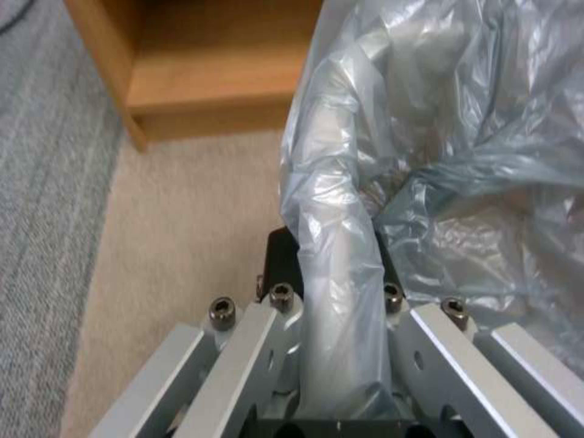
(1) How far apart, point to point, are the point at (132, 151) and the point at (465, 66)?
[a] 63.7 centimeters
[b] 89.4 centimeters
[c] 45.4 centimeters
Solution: [c]
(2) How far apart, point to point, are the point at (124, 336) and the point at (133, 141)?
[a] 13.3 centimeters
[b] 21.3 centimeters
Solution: [b]
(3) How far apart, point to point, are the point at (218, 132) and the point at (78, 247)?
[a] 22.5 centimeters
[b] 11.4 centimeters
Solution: [a]
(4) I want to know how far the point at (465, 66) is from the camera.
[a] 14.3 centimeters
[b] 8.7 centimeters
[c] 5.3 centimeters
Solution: [a]
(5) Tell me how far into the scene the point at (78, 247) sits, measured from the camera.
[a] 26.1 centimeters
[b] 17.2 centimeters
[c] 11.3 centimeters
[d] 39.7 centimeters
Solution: [d]
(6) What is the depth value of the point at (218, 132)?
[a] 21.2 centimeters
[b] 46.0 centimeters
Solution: [b]
